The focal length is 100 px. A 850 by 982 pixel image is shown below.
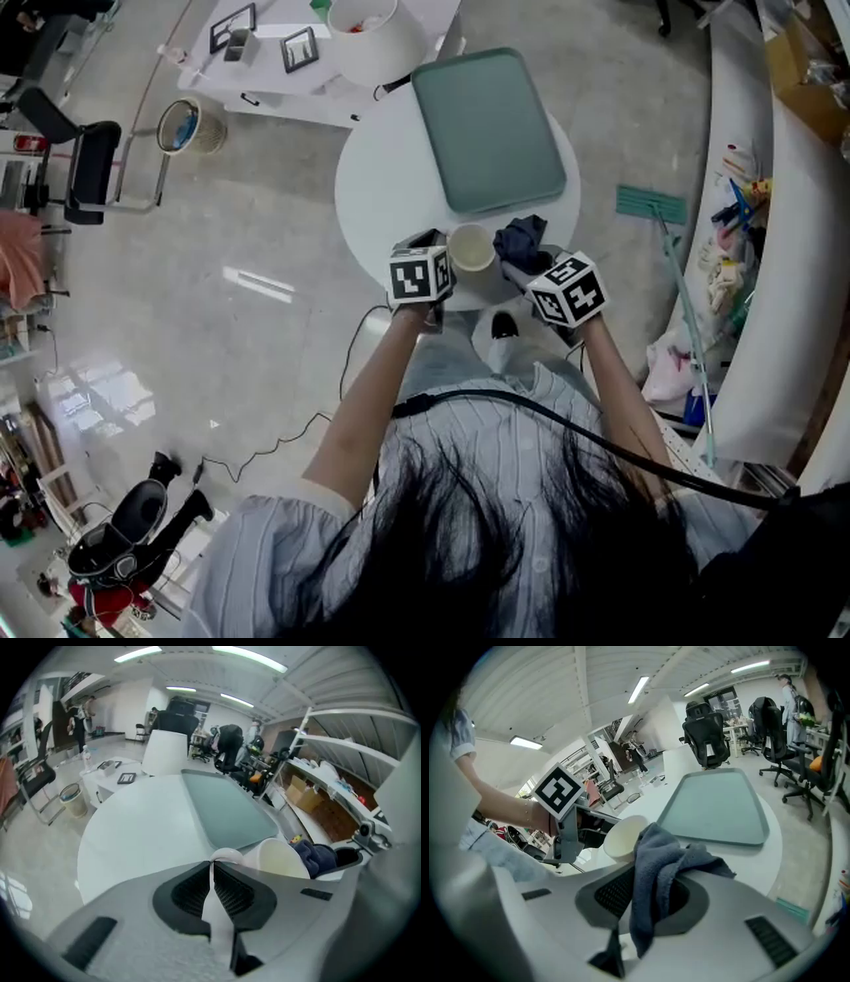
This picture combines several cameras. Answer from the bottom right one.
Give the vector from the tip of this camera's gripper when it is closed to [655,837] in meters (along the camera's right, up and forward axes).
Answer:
(0.021, 0.025, 0.005)

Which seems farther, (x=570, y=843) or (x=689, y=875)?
(x=570, y=843)

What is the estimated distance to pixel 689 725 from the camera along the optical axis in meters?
0.975

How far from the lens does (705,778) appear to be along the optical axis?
340 millimetres

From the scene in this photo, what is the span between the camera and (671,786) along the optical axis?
425 mm

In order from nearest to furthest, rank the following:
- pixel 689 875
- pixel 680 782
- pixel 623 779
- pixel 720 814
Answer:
pixel 689 875 → pixel 720 814 → pixel 680 782 → pixel 623 779

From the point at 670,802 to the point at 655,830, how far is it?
208 millimetres

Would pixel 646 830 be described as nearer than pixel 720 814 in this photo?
Yes

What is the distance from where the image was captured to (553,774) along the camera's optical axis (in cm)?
10.5

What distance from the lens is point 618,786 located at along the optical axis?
1.755m

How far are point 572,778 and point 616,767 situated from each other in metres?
5.303

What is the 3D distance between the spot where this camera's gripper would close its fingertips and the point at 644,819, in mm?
65

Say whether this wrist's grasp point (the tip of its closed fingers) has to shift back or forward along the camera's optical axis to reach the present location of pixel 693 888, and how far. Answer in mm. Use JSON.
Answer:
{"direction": "back", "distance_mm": 55}

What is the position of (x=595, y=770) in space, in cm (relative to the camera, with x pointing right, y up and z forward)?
(-172.8, 155.6, 328.4)

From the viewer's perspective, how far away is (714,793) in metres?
0.253

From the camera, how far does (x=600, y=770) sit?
10.739 ft

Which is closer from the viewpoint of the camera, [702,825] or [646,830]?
[646,830]

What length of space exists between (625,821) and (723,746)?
158.5 cm

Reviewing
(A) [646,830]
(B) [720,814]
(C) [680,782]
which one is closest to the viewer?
(A) [646,830]

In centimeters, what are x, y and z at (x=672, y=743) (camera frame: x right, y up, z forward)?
(134.8, 321.8, 396.6)

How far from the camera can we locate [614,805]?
247.4 cm

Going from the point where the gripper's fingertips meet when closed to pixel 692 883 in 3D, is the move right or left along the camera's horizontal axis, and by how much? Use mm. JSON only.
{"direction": "right", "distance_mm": 41}

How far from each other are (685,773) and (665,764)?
141mm

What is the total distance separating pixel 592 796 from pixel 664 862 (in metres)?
2.989

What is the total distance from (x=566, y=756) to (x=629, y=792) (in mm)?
3309

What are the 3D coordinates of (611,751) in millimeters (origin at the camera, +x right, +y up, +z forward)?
(-1595, 3197, 4565)

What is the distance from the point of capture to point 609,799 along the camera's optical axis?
170.3 cm
